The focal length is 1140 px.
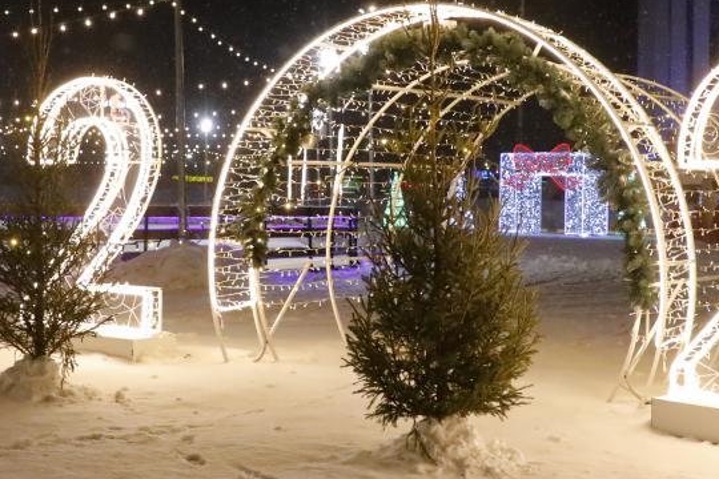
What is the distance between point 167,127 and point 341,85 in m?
27.7

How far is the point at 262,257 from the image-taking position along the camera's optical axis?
459 inches

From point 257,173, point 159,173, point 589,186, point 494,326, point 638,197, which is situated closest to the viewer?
point 494,326

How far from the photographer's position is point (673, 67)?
4315 cm

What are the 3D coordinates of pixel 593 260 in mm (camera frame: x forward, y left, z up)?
(25530, -5305, -480)

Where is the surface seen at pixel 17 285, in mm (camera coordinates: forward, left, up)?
(10117, 2836, -373)

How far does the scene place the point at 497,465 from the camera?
716 cm

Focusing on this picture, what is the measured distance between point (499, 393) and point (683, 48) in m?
37.7

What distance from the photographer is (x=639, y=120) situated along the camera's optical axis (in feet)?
31.1

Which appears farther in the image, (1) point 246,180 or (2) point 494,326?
(1) point 246,180

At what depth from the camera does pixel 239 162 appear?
11834 millimetres

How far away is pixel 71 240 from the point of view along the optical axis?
10.2m

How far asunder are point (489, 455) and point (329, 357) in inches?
206

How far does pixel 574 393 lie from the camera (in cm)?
1021

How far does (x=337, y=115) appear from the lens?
13.1m

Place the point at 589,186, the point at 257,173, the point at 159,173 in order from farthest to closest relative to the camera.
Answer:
the point at 589,186 > the point at 159,173 > the point at 257,173

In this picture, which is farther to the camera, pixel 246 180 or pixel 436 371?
pixel 246 180

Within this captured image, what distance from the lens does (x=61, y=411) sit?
9235mm

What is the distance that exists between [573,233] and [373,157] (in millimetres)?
25391

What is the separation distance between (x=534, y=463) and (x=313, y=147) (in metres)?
5.35

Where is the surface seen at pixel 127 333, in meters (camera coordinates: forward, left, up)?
(12.56, 2.42, -0.98)

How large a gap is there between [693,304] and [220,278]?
28.9ft

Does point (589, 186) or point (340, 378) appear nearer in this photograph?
point (340, 378)
